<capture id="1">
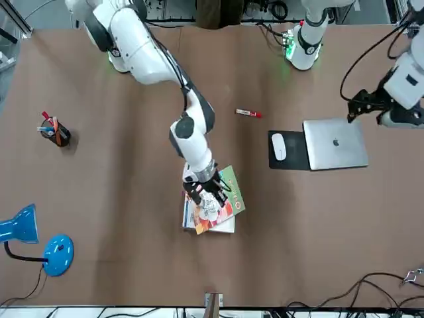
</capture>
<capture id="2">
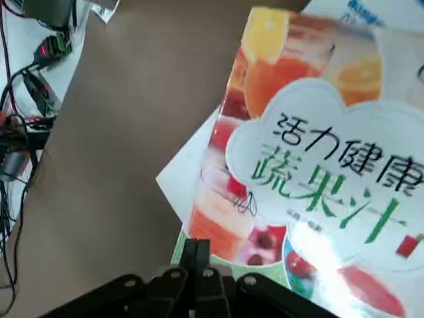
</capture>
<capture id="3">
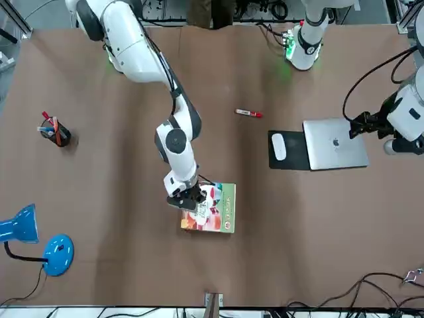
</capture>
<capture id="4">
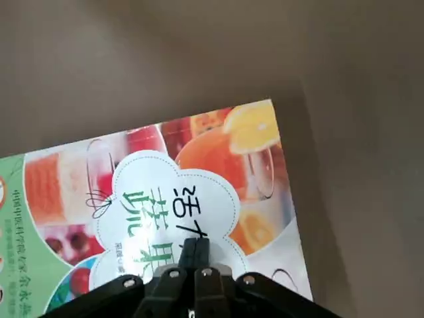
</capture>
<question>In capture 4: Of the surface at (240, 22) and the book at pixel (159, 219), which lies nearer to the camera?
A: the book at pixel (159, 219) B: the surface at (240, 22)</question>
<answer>A</answer>
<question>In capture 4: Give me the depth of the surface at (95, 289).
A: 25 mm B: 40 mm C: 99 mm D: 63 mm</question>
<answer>C</answer>
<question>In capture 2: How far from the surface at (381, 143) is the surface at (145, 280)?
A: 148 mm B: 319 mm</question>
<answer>B</answer>
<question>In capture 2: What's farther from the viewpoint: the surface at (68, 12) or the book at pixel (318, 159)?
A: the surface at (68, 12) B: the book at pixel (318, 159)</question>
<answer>A</answer>
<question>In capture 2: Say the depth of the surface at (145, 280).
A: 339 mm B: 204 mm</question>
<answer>A</answer>
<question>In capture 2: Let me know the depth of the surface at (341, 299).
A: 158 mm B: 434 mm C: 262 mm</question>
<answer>A</answer>
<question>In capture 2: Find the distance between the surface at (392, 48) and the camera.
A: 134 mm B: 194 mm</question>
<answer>A</answer>
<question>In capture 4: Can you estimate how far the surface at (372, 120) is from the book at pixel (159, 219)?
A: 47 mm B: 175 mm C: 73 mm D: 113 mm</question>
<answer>B</answer>
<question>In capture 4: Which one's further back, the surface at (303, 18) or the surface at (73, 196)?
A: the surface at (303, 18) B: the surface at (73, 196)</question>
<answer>A</answer>
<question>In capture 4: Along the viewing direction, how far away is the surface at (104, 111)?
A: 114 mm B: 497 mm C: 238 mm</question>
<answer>C</answer>
